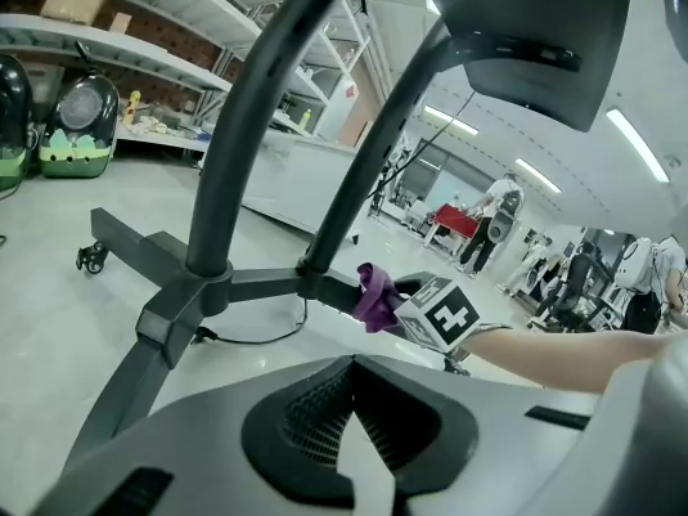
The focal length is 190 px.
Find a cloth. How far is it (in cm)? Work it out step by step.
Position in the image: (377, 295)
Edge pixels: (374, 332), (382, 269)
Size in the image = sqrt((382 - 374)^2 + (332 - 269)^2) = 64 px
Physical size ≈ 12.6 cm
Distance = focal length * physical size / size in the image = 190 * 12.6 / 64 = 37.4 cm
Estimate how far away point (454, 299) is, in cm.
19.9
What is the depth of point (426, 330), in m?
0.203
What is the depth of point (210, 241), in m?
0.185
